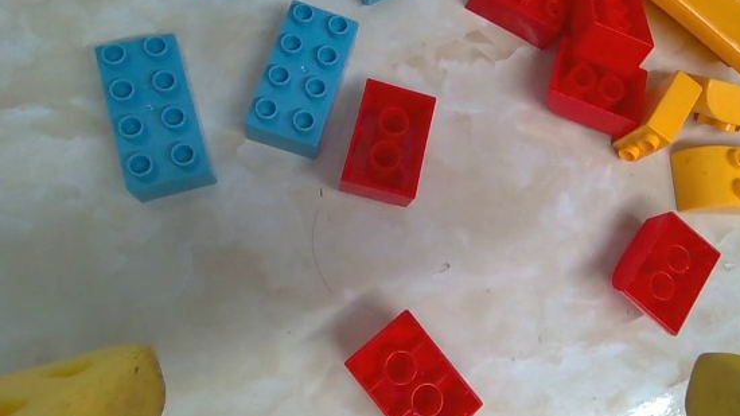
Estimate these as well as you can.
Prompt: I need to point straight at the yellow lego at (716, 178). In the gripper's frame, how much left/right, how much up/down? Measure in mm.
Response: Move the gripper 146 mm right and 42 mm down.

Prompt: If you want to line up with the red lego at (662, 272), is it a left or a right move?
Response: Should be right.

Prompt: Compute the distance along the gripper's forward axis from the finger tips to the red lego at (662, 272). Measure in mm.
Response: 129 mm forward.

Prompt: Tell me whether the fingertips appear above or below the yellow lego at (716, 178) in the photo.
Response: In the photo, the fingertips are below the yellow lego at (716, 178).

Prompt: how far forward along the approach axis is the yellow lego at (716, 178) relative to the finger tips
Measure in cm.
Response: That'd be 17.0 cm.

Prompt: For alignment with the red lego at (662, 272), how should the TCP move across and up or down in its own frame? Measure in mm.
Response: Aligning the claw with the red lego at (662, 272) in the gripper's own frame takes 108 mm right and 70 mm down.

